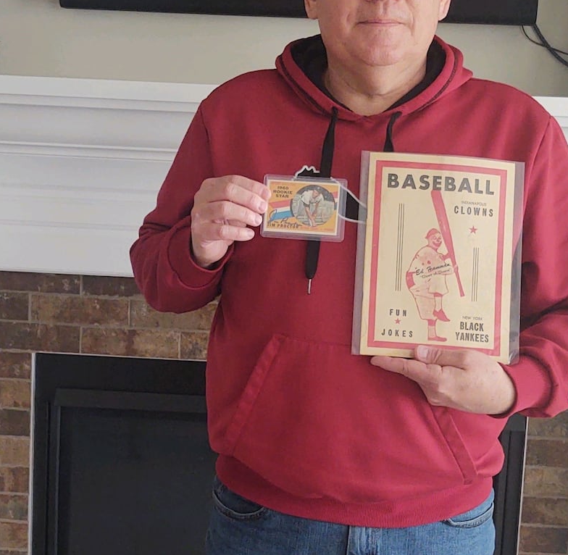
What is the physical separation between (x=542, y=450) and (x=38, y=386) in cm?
97

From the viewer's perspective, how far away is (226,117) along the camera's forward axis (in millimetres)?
1170

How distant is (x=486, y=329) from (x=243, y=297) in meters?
0.28

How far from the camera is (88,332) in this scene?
1.86 metres

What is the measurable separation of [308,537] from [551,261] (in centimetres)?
43

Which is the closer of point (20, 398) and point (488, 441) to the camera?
point (488, 441)

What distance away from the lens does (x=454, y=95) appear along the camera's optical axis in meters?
1.15

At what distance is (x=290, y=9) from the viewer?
1.74m

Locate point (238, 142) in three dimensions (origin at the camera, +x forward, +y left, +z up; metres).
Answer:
(1.16, 0.05, 0.16)

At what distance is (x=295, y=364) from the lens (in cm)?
110

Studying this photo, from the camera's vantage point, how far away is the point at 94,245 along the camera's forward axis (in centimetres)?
179

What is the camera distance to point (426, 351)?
1084 mm

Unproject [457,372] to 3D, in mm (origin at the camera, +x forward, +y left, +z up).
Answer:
(1068, -191, -105)

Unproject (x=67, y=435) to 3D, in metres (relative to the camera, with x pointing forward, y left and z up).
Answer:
(1.94, 0.43, -0.31)

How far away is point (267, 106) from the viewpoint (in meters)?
1.16

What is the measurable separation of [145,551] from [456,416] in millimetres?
1045

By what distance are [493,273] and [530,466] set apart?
33.2 inches

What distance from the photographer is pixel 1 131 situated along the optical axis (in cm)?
168

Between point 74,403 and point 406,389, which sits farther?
point 74,403

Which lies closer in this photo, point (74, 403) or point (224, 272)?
point (224, 272)

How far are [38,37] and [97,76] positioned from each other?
4.9 inches
